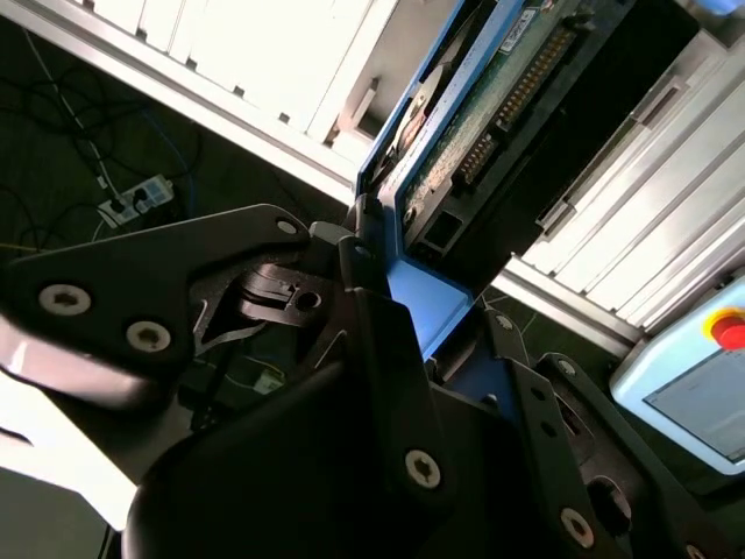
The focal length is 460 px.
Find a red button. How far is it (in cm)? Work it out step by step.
Pixel: (728, 331)
Opposite edges: (728, 317), (728, 349)
Size in the image = 349 - 317 = 32 px
Physical size ≈ 2.9 cm
Distance = focal length * physical size / size in the image = 460 * 2.9 / 32 = 41.7 cm
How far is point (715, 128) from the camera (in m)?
0.359
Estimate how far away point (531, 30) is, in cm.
11.4
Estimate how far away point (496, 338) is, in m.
0.118
